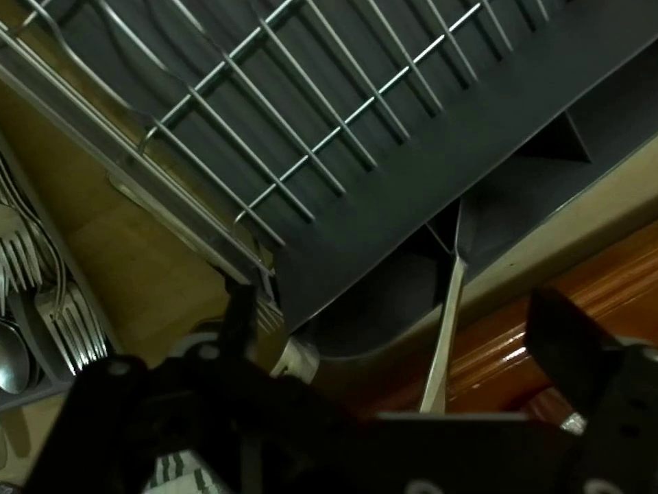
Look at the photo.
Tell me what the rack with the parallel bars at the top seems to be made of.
The bars seem to be made of shiny metal wire.
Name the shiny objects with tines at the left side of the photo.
Metal forks
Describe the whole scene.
A wire rack sits over a dark grey tray on a light wood-toned surface, with a long thin utensil sticking out of a compartment along the tray's edge. On the left, a grey organizer holds metal forks and a spoon. Dark gripper parts cover much of the bottom of the view, and a glossy orange-brown surface shows at the lower right.
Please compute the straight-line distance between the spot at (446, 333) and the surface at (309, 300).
The surface at (309, 300) lies at a distance from the spot at (446, 333) of about 80 mm.
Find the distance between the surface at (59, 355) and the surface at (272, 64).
Taking depth into account, the surface at (59, 355) and the surface at (272, 64) are 283 mm apart.
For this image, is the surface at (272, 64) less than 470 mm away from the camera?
Yes
